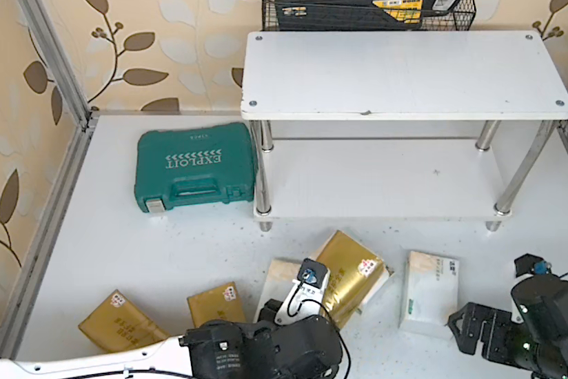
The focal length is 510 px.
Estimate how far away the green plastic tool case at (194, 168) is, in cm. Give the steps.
Endpoints: (190, 128), (197, 207)
Real size ~ 18.0 cm
Size in pixels = sqrt((197 - 190)**2 + (207 - 128)**2) = 79 px
Distance from the camera = focal length * real size / size in pixels = 510 * 18.0 / 79 = 116.2 cm
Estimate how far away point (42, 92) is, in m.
1.111
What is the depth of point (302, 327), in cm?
53.0
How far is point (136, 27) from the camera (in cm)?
108.8
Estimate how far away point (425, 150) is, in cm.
109.1
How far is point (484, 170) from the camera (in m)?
1.058
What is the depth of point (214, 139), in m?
1.123
